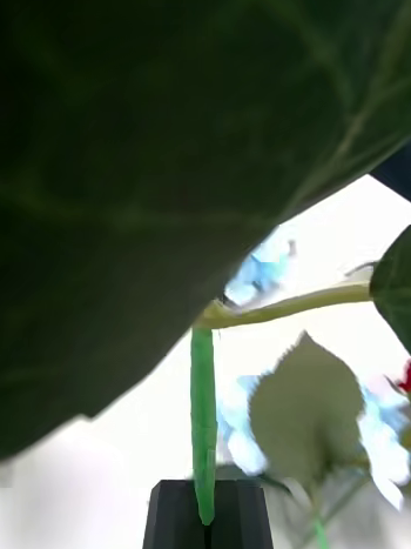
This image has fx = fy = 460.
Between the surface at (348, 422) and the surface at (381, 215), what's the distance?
40.0 centimetres.
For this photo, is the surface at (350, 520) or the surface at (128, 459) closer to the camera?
The surface at (350, 520).
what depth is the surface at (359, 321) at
51.0 centimetres.
